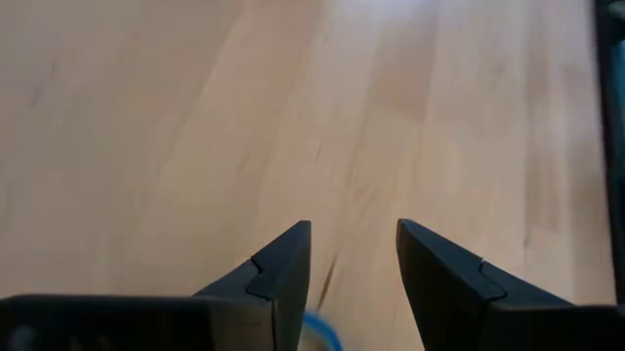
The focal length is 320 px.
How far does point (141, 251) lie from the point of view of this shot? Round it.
6 inches
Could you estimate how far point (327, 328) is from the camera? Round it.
6 inches
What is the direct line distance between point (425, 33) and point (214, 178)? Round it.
8 inches
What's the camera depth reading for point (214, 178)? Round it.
7 inches
